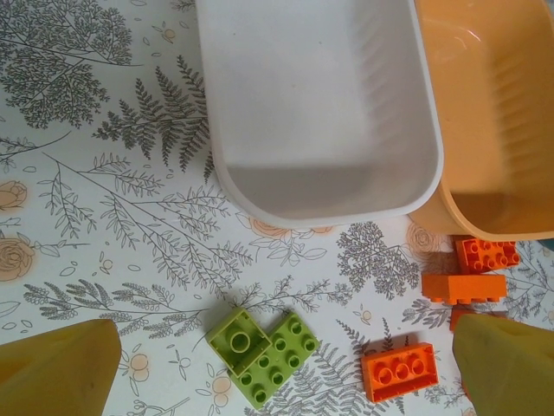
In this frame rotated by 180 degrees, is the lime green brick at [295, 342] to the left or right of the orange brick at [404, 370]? right
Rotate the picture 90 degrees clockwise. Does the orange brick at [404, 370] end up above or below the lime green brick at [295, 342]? below
